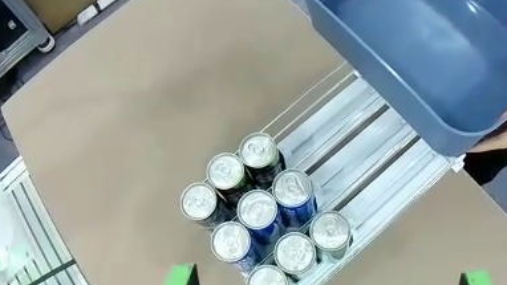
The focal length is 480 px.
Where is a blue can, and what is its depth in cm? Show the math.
Pixel: (292, 184)
Endpoints: (277, 205), (313, 191)
Apparent span = sqrt((313 - 277)^2 + (205 - 191)^2) = 39 px
Real span: about 4.9 cm
Depth = focal length * real span / apparent span = 480 * 4.9 / 39 = 60.3 cm
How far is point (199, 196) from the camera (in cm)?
62.9
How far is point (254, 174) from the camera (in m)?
0.663
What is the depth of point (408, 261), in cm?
70.8
